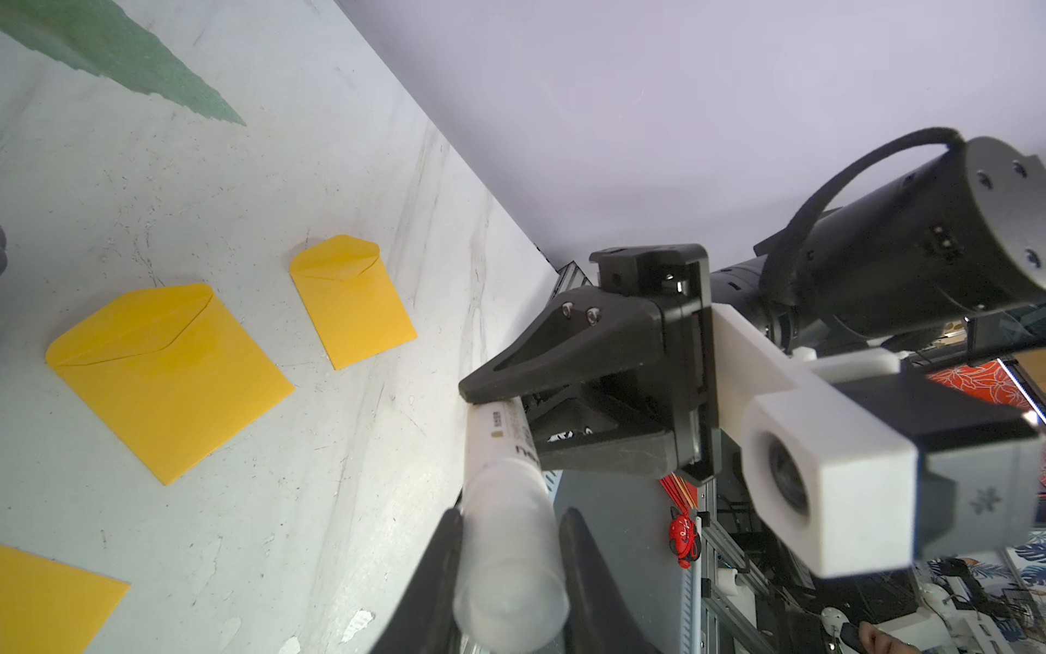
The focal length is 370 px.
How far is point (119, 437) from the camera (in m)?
0.269
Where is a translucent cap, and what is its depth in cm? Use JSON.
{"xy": [509, 565], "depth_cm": 7.0}
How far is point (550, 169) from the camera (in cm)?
69.0
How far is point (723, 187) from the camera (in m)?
0.606
